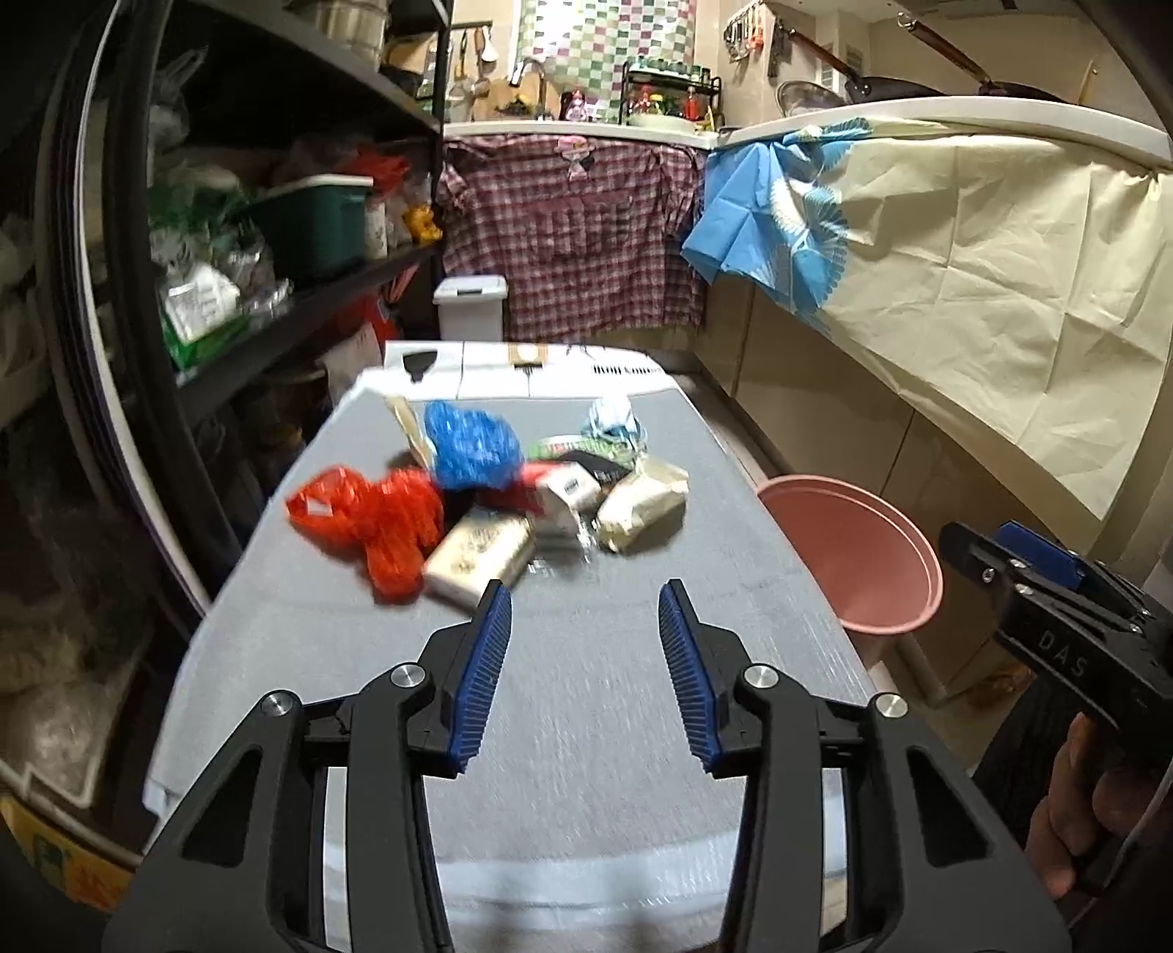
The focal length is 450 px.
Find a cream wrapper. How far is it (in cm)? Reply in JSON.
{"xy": [641, 502], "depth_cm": 34.6}
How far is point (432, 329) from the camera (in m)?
1.215
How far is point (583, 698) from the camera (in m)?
0.242
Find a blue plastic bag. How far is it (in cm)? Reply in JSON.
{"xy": [473, 447], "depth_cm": 32.0}
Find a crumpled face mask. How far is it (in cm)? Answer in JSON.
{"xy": [612, 421], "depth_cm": 48.1}
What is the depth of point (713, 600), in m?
0.308
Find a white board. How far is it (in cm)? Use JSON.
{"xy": [528, 363], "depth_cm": 63.7}
